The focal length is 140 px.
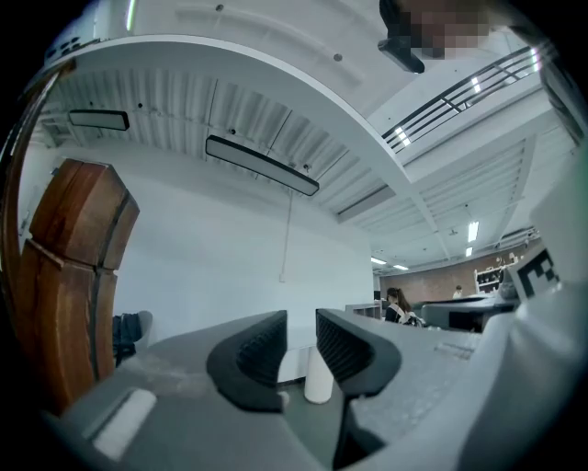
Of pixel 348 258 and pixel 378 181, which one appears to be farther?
pixel 348 258

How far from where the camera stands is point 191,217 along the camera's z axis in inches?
47.25

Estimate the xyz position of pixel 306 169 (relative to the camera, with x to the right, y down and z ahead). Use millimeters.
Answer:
(98, -810, 1525)

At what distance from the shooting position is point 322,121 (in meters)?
0.856

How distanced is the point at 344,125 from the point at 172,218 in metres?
1.756

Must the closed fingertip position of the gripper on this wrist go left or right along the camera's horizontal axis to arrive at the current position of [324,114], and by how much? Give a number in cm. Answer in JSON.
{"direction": "right", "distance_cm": 18.6}

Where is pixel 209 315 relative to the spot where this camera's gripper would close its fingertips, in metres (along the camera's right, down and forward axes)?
(-0.819, 0.653, 0.939)

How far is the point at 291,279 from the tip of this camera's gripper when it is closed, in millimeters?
1553

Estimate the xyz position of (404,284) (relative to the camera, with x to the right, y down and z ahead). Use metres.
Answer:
(4.794, 2.086, 5.138)

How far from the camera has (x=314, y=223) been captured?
81.45 inches

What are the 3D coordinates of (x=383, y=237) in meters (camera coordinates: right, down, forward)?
(2.158, -0.015, 3.164)

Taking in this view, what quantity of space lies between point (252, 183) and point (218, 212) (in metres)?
0.616

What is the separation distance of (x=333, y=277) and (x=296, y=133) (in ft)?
6.136

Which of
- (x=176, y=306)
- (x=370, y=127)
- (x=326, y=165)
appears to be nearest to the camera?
(x=176, y=306)

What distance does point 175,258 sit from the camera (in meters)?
1.028

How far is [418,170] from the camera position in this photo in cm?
116.0

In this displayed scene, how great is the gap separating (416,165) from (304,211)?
5.189 feet

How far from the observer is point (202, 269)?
1.137m

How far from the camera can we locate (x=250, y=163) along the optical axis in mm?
1116

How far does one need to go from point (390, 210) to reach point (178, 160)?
10.541 ft

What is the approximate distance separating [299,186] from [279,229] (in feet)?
1.973

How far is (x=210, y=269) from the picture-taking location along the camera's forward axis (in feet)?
3.874

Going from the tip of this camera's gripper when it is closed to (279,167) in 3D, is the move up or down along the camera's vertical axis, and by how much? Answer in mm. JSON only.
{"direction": "up", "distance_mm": 689}

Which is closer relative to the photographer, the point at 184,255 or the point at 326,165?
the point at 184,255

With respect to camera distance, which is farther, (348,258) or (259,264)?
(348,258)

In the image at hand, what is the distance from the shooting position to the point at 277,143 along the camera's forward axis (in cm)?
127.3

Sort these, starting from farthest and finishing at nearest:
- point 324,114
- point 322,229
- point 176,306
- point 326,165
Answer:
point 322,229, point 326,165, point 176,306, point 324,114
